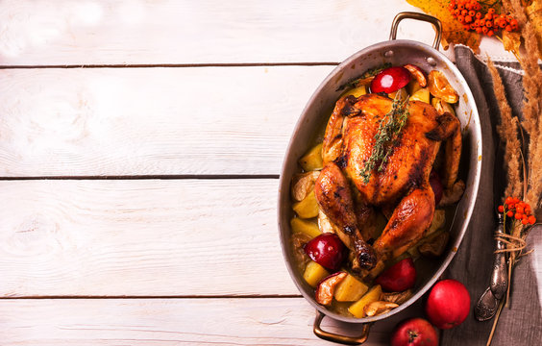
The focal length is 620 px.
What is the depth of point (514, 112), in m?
0.947
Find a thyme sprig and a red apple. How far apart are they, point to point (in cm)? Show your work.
Thyme sprig: at (386, 136), depth ≈ 81.9 cm
Red apple: at (448, 304), depth ≈ 86.8 cm
Offset in the image plane ≈ 24.9 cm
Depth offset = 86.8 - 81.9 = 4.9 cm
Distance = √(offset in the image plane² + depth offset²) = √(24.9² + 4.9²) = 25.4 cm
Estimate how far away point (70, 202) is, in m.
1.016
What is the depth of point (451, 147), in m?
0.864
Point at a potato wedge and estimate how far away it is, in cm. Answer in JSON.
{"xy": [350, 289], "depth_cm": 86.1}
